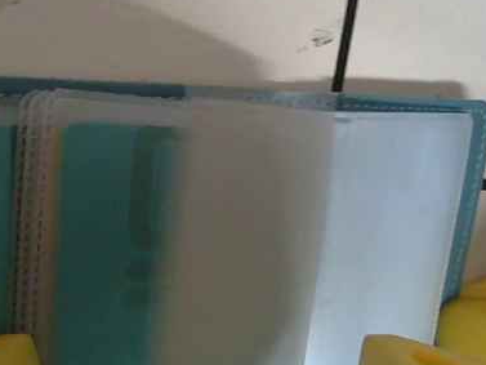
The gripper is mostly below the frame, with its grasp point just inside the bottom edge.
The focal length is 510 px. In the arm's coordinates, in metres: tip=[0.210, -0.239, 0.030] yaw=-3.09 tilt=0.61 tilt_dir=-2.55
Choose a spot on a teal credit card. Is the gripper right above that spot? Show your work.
Teal credit card: at (116, 168)
Spot straight below the gripper: (175, 339)
Error right in the image: about -0.011 m
Error up in the image: about 0.035 m
Image right, in the arm's axes = (cos(yaw), sin(yaw)) = (cos(-3.09), sin(-3.09)) = (-0.999, -0.052)
Image up, in the arm's axes = (-sin(yaw), cos(yaw)) = (0.052, -0.999)
Move = error right * image right + error up * image up = -0.011 * (-0.999, -0.052) + 0.035 * (0.052, -0.999) = (0.013, -0.034) m
New position = tip + move = (0.210, -0.239) + (0.013, -0.034) = (0.223, -0.273) m
Length of the move = sqrt(0.013^2 + (-0.034)^2) = 0.036 m
Lined up (within 0.02 m)? 0.036 >= 0.02, so no
